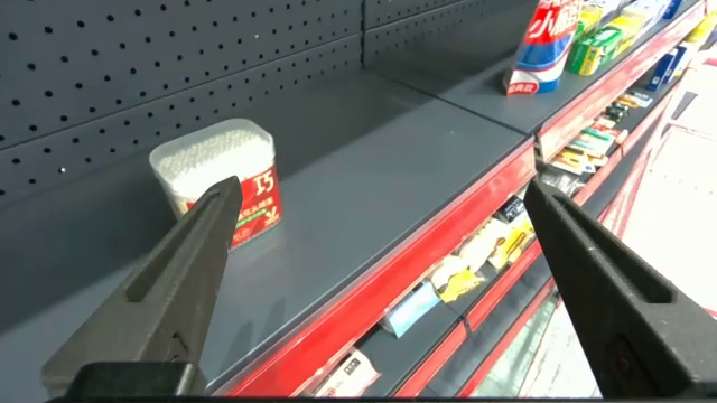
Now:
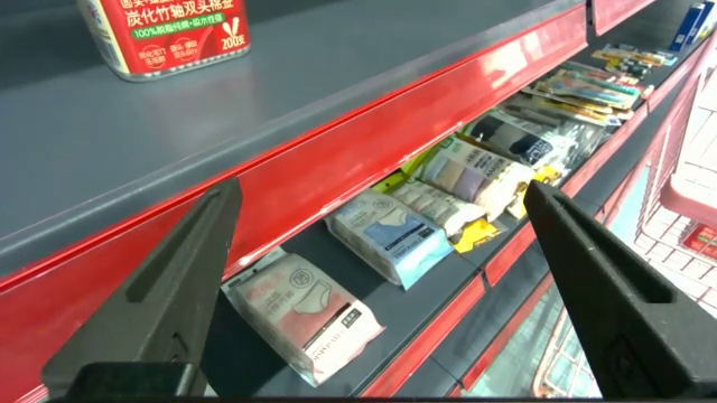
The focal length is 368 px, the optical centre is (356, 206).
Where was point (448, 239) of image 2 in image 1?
[436, 290]
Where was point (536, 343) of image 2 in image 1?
[519, 366]
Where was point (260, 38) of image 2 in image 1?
[287, 200]
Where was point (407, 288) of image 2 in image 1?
[399, 335]
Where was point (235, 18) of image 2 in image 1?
[274, 206]
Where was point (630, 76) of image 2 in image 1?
[607, 119]
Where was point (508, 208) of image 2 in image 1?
[489, 259]
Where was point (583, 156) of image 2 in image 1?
hidden
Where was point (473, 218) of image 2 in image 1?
[457, 272]
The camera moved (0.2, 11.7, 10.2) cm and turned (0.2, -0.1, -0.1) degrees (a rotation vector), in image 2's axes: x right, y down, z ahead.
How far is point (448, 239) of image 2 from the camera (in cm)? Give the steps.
In image 1: (436, 290)
Lens distortion: small
Without the rotation = (436, 290) rotated by (-0.2, 0.1, 0.1) degrees = (437, 292)
Disparity in y = 292 - 239 = 53 px
Pixels from centre = 292 - 206 = 86 px
Depth = (focal length * move down - pixels from centre * move ahead) / disparity = (368 * 11.7 - 86 * 10.2) / 53 = (4305.6 - 877.2) / 53 = 3428.4 / 53 = 64.7 cm
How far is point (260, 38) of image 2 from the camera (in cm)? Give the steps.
In image 1: (287, 200)
Lens distortion: small
Without the rotation = (287, 200) rotated by (-0.2, 0.1, 0.1) degrees = (288, 201)
Disparity in y = 201 - 38 = 163 px
Pixels from centre = 201 - 206 = -5 px
Depth = (focal length * move down - pixels from centre * move ahead) / disparity = (368 * 11.7 - (-5) * 10.2) / 163 = (4305.6 - (-51)) / 163 = 4356.6 / 163 = 26.7 cm
